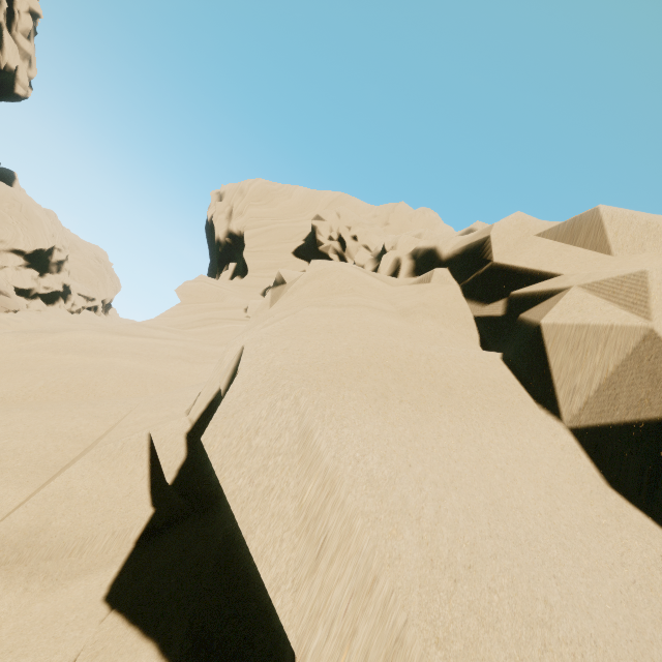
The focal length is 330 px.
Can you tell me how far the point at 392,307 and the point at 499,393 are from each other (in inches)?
76.0

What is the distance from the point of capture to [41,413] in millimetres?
3244

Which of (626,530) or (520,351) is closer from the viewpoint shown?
(626,530)

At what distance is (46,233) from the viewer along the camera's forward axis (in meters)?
45.2

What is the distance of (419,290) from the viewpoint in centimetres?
480

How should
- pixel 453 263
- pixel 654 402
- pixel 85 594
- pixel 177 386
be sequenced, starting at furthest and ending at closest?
pixel 453 263 > pixel 177 386 > pixel 85 594 > pixel 654 402

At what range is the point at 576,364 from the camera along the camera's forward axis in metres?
2.07

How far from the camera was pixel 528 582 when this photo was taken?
1053mm

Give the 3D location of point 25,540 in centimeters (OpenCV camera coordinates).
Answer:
(-198, 135, 214)

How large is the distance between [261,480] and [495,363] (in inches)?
77.2

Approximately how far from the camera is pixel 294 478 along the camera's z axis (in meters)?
1.23

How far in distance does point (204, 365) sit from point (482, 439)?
15.7ft

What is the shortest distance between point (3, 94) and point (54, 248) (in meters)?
19.2

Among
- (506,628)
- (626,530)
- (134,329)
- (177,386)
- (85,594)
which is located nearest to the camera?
(506,628)

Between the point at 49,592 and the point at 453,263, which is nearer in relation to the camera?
the point at 49,592

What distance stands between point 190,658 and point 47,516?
1.55 m

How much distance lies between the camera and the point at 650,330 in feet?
6.25

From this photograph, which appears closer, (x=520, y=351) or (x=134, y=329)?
(x=520, y=351)

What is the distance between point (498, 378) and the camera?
2268 millimetres

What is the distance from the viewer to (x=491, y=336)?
3.71 metres

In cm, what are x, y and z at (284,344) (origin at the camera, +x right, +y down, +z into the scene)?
(-26, 8, 190)

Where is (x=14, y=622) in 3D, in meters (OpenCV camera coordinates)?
(-1.79, 1.65, 1.88)

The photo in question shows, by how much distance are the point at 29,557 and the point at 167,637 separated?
1282 millimetres
